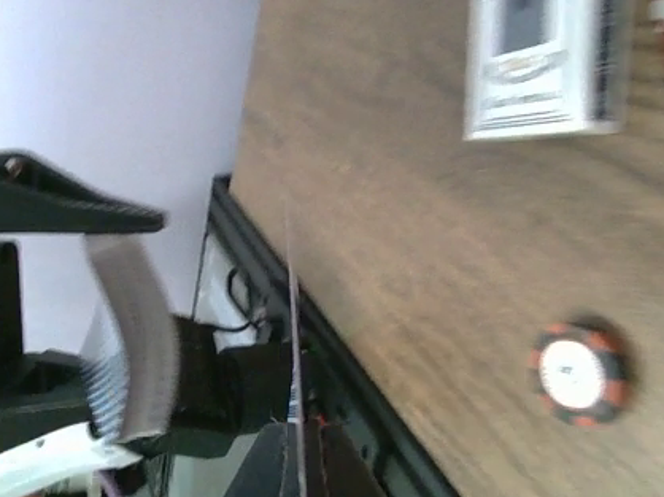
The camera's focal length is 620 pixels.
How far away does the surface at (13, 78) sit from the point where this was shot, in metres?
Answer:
about 0.548 metres
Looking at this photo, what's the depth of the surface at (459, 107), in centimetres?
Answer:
about 32.1 centimetres
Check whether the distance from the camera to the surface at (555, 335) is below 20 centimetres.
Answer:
nope
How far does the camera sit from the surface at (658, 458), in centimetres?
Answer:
about 22.7 centimetres
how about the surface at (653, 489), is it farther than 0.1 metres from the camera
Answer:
yep
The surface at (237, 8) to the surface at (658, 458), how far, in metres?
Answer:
about 0.539 metres
